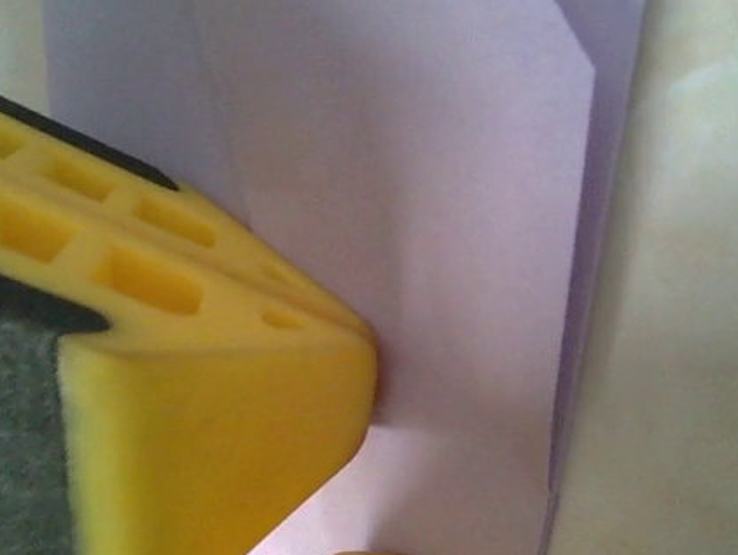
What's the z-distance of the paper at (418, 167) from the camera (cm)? 7.6 centimeters
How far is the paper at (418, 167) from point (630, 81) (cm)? 2.3 centimeters
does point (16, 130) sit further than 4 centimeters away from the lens Yes
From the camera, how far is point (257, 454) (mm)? 66 millimeters
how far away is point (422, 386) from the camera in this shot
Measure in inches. 3.2 inches
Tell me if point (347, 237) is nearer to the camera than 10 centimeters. Yes
